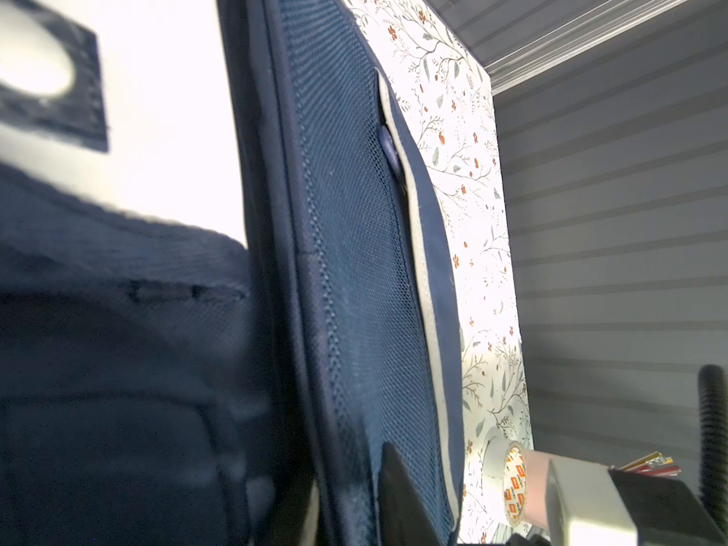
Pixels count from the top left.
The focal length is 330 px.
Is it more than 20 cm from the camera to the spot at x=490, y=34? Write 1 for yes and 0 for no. 1
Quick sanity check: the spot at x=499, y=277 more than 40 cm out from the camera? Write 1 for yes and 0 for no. 1
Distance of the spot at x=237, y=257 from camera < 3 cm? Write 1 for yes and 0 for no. 0
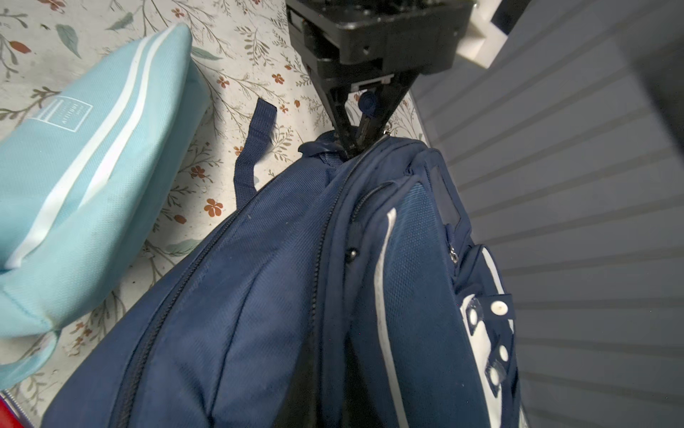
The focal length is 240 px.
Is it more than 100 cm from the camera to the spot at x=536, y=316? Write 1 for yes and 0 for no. 0
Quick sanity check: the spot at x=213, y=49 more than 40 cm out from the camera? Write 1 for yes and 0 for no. 0
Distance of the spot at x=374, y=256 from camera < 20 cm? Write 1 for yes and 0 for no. 1
